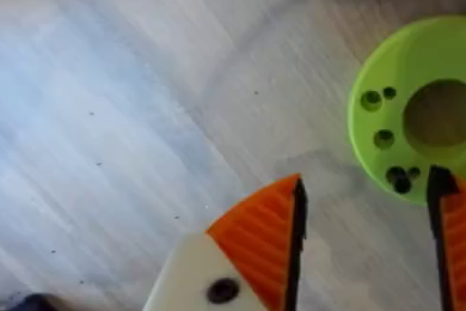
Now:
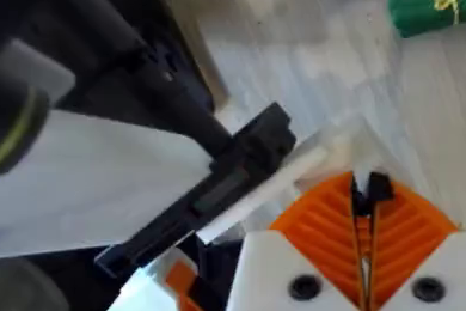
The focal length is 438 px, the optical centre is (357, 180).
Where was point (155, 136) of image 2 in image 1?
out of view
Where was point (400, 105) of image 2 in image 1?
[125, 38]
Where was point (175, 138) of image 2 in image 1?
out of view
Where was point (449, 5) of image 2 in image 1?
out of view
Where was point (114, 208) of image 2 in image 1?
out of view
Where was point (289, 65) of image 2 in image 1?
out of view
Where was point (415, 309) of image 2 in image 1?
on the gripper
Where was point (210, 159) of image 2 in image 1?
out of view
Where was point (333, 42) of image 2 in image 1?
out of view
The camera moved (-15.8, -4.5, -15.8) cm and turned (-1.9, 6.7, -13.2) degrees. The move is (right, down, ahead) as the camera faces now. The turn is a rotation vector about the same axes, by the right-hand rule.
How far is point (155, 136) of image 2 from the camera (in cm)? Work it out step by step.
Same point in image 1: out of view, so can't triangulate
Depth ≈ 16.5 cm
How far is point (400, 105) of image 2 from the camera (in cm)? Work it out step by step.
Same point in image 1: (125, 38)
Lens distortion: small
Corrected for the turn = (125, 38) rotated by (1.9, -6.7, 13.2) degrees = (96, -48)
Shift in x = 96 − 400 = -304 px
Pixels from centre = 96 − 357 = -261 px
Depth = (focal length × move right − pixels from centre × move ahead) ÷ shift = (438 × (-15.8) − (-261) × (-15.8)) ÷ (-304) = (-6920.4 − 4123.8) ÷ (-304) = -11044.2 ÷ (-304) = 36.3 cm
